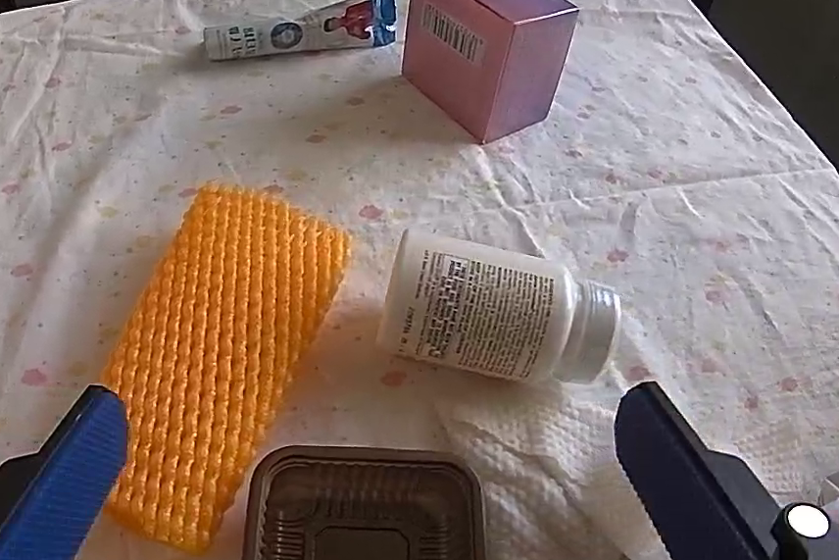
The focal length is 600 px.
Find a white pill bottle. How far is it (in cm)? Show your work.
Pixel: (493, 306)
Edge pixels: (486, 376), (515, 252)
Size in the image = √((515 − 486)² + (376 − 252)²) = 127 px
Real size ≈ 4.5 cm
Depth = focal length × real size ÷ size in the image = 600 × 4.5 ÷ 127 = 21.3 cm
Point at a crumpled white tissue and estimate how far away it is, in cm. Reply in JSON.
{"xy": [546, 483], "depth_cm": 18.5}
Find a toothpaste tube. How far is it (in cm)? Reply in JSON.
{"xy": [303, 31], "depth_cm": 35.4}
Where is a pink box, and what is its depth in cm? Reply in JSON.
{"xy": [488, 45], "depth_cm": 28.8}
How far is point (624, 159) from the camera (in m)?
0.326
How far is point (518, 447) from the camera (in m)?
0.196
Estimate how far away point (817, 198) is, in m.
0.326
